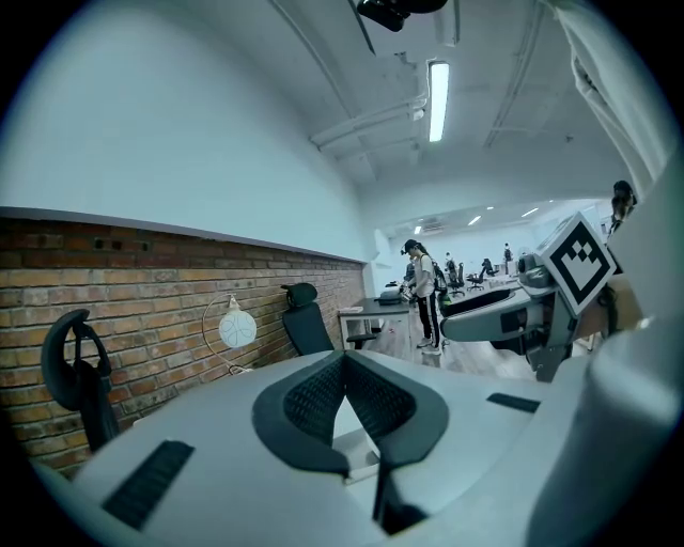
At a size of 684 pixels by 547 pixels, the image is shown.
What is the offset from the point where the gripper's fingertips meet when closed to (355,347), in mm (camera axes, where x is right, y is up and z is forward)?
(93, -563, 1174)

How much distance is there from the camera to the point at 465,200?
7.968ft

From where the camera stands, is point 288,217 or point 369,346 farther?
point 369,346

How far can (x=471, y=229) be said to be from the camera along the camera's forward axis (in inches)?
178.40

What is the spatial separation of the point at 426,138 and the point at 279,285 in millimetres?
2565

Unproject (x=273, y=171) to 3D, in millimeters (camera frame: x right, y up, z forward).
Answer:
(-474, 696, 941)

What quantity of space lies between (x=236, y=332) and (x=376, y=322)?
2.87 metres

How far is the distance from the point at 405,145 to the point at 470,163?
4.636 ft

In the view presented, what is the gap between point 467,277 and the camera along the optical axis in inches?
189.29

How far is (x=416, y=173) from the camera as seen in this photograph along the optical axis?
2685 millimetres

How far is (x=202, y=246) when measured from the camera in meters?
0.63

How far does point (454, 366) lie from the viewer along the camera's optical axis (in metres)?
1.50

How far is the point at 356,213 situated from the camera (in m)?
2.80

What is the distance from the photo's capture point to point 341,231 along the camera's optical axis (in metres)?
2.00

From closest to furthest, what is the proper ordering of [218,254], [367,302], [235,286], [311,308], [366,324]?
[218,254], [235,286], [311,308], [367,302], [366,324]

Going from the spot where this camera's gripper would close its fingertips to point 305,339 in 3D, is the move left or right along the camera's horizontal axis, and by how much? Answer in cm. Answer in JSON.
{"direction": "left", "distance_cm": 23.7}

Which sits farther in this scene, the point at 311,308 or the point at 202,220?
the point at 311,308

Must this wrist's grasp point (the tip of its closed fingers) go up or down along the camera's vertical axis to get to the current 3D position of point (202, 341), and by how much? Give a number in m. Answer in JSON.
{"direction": "down", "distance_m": 0.250}

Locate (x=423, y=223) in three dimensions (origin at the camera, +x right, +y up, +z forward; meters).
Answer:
(2.630, 1.650, 4.873)

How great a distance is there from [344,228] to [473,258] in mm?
5078

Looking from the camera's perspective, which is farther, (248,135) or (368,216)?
(368,216)

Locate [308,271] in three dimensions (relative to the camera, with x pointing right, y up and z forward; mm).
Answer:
(-315, 20, 1443)

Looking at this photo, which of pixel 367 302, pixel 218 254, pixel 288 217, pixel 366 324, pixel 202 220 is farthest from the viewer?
pixel 366 324

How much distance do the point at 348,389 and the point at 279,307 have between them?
1.07 m

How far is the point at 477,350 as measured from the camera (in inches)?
65.10

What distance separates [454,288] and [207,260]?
248.61 inches

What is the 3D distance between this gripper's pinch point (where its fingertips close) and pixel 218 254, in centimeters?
88.7
